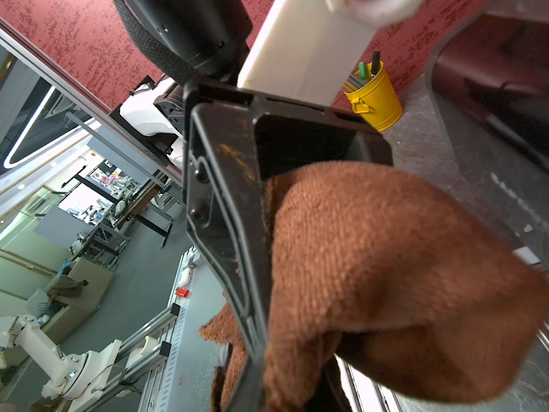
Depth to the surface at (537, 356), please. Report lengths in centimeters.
About 21.2 centimeters from the camera.

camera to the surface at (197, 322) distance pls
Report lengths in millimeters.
Approximately 605 millimeters.

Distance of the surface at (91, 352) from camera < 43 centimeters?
No.

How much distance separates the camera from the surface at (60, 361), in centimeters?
That's 68.8 centimeters.

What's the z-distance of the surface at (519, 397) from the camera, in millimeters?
It's roughly 208 millimeters from the lens.

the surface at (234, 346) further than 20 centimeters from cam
No.

